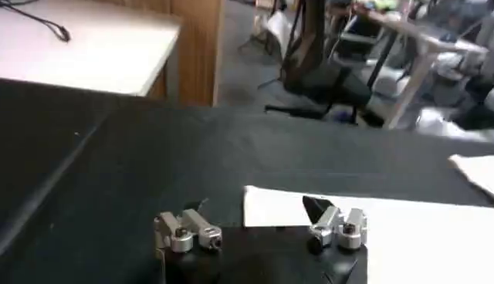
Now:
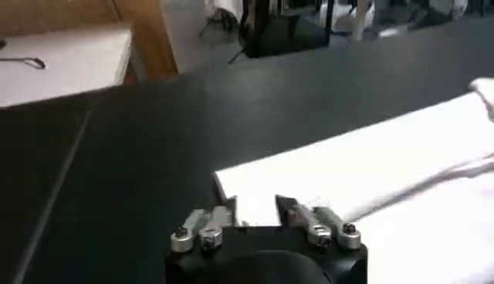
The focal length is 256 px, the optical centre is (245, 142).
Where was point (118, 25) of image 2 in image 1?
[167, 17]
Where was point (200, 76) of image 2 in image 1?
[248, 121]
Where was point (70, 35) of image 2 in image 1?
[113, 12]
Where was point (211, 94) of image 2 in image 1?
[258, 155]
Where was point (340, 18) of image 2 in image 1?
[382, 79]
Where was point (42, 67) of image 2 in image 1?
[66, 40]
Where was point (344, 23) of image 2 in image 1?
[385, 86]
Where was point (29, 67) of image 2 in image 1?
[51, 35]
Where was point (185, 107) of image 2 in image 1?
[221, 165]
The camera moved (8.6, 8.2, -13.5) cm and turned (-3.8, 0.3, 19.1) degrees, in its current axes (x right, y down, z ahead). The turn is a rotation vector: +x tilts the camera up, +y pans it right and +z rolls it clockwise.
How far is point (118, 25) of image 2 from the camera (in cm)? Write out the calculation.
Match in image 1: (167, 17)
Lens distortion: small
Without the rotation = (167, 17) rotated by (3.8, -0.3, -19.1) degrees = (122, 30)
Disparity in y = 30 - 25 = 5 px, too small to triangulate
Depth ~ 101.0 cm
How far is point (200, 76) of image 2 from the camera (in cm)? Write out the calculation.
Match in image 1: (248, 121)
Lens distortion: small
Without the rotation = (248, 121) rotated by (3.8, -0.3, -19.1) degrees = (237, 105)
Disparity in x = 237 - 200 = 37 px
Pixels from centre = 237 - 245 = -8 px
Depth = (focal length * move right - pixels from centre * move ahead) / disparity = (256 * 8.6 - (-8) * (-13.5)) / 37 = (2201.6 - 108) / 37 = 2093.6 / 37 = 56.6 cm
